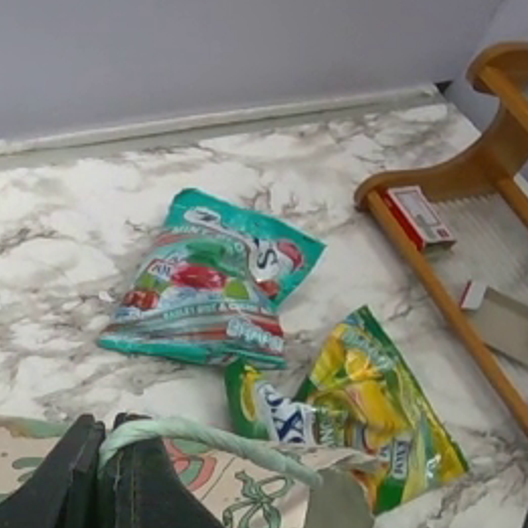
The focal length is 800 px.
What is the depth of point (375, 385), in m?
0.540
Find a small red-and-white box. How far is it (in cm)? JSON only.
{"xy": [413, 211], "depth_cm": 70.5}
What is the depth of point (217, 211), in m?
0.624
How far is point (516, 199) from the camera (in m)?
0.763
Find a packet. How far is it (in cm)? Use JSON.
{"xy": [219, 268], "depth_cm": 56.5}
